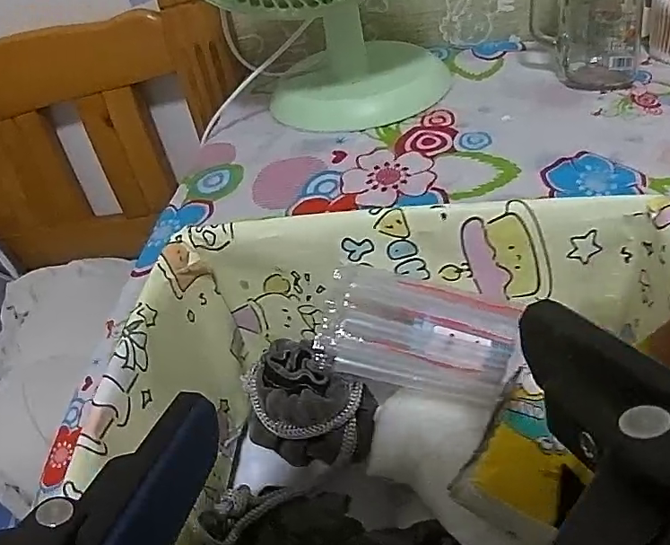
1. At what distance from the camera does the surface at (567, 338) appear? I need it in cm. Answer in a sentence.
From the lens, the surface at (567, 338) is about 8.5 centimetres away.
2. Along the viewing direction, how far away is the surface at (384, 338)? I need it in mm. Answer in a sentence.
The z-distance from the camera to the surface at (384, 338) is 178 millimetres.
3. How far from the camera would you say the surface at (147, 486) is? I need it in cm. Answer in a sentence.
In this image, the depth of the surface at (147, 486) is roughly 8.6 centimetres.
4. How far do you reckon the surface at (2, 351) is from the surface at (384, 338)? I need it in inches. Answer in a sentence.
The 3D distance between the surface at (2, 351) and the surface at (384, 338) comes to 24.2 inches.
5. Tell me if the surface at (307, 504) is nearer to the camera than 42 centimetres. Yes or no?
Yes
